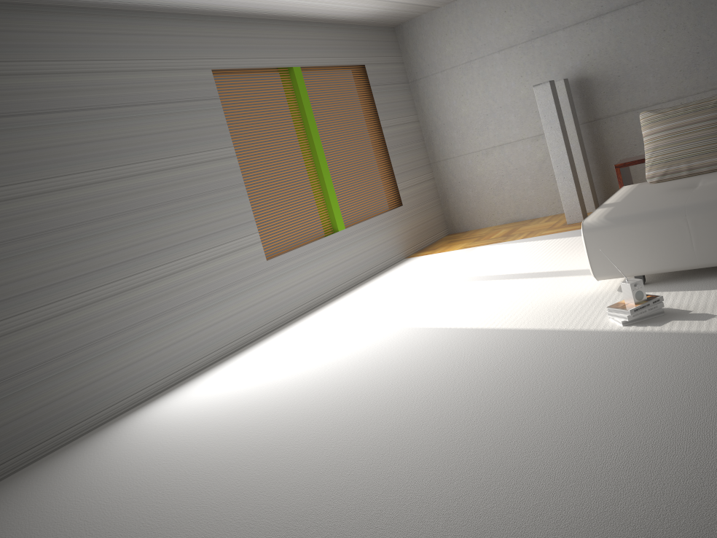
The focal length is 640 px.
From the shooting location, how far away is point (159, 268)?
5362 millimetres

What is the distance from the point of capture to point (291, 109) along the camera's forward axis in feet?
23.3

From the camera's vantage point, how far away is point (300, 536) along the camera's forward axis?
2.57 m

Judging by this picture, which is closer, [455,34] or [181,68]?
[181,68]

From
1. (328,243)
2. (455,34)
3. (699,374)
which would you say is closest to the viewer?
(699,374)

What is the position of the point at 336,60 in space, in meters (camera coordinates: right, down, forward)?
(-0.28, -2.58, 7.81)

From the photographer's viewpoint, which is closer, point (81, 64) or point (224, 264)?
point (81, 64)

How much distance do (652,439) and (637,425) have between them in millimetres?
139

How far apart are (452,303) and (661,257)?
1730 mm

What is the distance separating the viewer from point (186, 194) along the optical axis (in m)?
5.68

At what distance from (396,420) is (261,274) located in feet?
10.6

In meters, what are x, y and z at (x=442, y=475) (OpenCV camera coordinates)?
(0.35, 0.84, 2.71)

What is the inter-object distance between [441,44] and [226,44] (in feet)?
11.9

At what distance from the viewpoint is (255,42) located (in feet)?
21.8

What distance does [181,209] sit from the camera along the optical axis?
5607 millimetres

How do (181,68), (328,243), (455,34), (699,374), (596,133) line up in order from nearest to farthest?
(699,374) → (181,68) → (328,243) → (596,133) → (455,34)

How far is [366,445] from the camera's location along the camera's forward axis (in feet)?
10.5

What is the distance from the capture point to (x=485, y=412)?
318 cm

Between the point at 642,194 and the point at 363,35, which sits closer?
the point at 642,194

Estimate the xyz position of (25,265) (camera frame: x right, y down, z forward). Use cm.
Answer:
(-230, -3, 447)

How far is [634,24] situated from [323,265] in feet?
15.3

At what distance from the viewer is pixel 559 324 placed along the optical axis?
415 centimetres

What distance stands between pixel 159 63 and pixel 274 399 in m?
3.21
